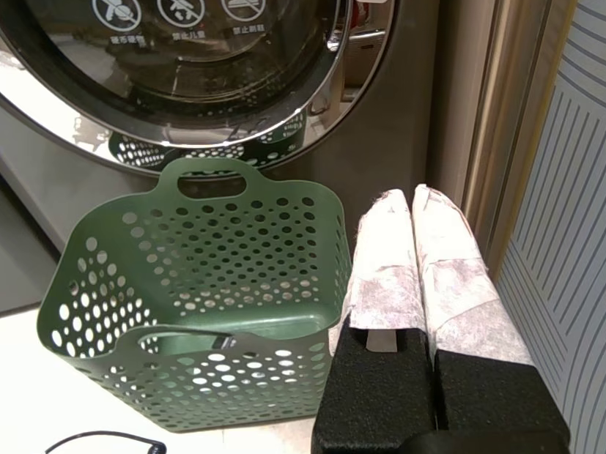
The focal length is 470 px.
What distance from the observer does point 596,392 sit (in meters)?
0.329

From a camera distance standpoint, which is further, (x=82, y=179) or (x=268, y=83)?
(x=82, y=179)

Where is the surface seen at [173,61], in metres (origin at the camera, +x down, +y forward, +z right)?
(-0.214, 0.638, -0.165)

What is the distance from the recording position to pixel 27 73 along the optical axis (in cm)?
62.6

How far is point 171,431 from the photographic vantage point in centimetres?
78.2

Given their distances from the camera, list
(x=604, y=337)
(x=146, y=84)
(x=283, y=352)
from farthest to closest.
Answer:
(x=146, y=84) > (x=283, y=352) > (x=604, y=337)

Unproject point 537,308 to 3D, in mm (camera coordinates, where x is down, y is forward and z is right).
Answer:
(75, 408, 214)

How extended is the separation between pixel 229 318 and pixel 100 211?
1.010 ft

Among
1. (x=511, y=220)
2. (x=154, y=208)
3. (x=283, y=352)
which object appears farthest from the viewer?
(x=154, y=208)

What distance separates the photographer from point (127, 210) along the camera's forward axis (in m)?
0.749

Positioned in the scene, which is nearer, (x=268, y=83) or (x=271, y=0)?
(x=271, y=0)

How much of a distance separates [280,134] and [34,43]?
1.028 ft

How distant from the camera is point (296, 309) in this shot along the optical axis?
900 mm

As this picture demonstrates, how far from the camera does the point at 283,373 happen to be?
2.010 ft

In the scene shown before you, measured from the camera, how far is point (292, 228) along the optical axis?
0.783 m

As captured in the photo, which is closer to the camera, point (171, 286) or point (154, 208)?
point (154, 208)

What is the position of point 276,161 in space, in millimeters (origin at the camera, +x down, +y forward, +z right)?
(-101, 741, -38)

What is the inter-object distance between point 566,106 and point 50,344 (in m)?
0.591

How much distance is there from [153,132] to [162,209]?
0.395 ft

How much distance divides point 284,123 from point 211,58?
13.0 centimetres

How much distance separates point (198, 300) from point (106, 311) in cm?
17.6

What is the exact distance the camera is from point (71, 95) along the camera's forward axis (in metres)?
0.646

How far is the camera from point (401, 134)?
76.3 cm
